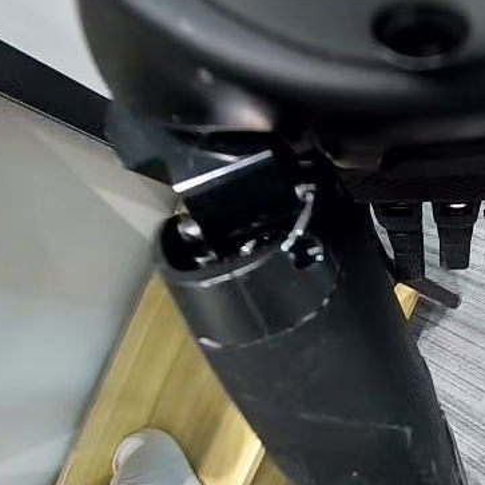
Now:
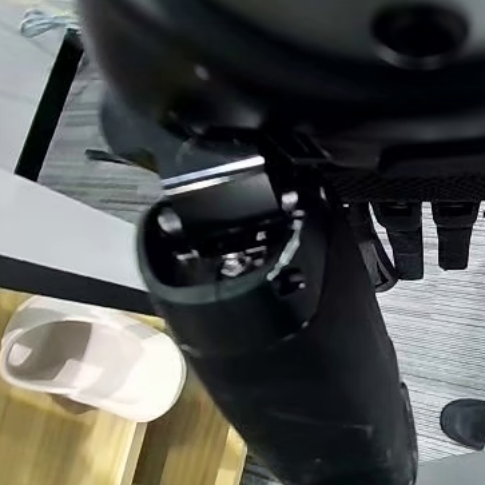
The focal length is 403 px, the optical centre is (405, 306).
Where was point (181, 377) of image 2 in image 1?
hidden
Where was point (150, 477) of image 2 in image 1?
hidden
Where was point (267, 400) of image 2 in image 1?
on the gripper
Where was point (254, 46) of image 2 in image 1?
on the gripper
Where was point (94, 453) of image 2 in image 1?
hidden
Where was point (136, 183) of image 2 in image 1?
hidden
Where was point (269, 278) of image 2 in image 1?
moved
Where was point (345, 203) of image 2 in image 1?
on the gripper
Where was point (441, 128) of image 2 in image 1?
on the gripper
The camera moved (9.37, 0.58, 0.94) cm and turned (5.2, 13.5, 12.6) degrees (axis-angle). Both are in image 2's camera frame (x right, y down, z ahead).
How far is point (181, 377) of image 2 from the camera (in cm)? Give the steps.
Match in image 1: hidden, so can't triangulate
Estimated depth ≈ 42.1 cm
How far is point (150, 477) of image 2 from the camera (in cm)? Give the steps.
Match in image 1: hidden, so can't triangulate
Estimated depth ≈ 62.9 cm
